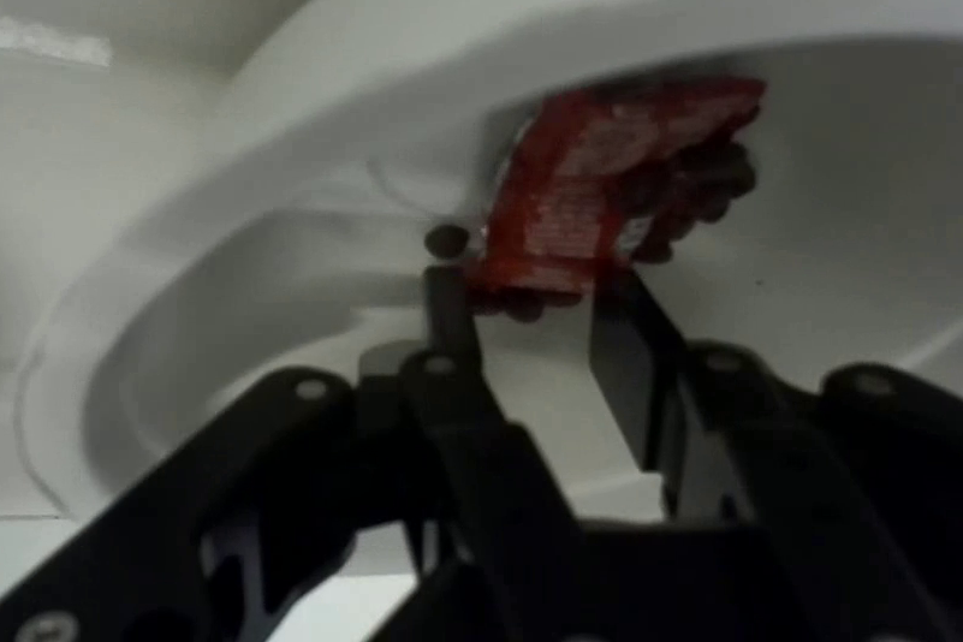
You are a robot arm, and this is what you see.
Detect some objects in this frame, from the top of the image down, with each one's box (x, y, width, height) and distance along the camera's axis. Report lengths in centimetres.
- red snack packet: [470, 77, 295, 216], 13.9 cm
- small brown candy: [676, 141, 72, 37], 13.8 cm
- small brown candy: [616, 164, 56, 52], 14.1 cm
- small brown candy: [424, 224, 46, 37], 16.5 cm
- small brown candy: [504, 289, 41, 34], 16.4 cm

